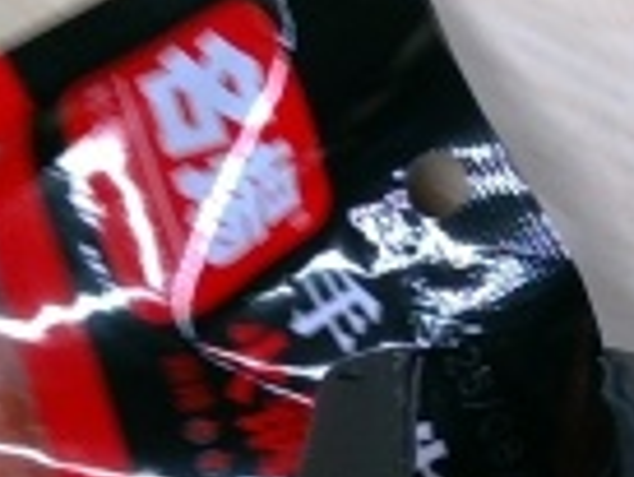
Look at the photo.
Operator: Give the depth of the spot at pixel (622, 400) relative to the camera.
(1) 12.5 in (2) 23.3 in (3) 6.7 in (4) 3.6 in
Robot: (4)
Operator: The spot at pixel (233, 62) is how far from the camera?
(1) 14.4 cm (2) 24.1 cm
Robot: (1)
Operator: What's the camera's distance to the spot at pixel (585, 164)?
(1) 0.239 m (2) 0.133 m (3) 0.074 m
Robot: (2)
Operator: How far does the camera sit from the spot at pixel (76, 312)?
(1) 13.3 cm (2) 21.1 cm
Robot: (1)
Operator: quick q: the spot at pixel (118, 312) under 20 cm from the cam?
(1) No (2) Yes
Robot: (2)
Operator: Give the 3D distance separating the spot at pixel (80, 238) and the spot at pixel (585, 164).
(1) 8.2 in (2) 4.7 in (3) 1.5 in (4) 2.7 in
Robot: (4)
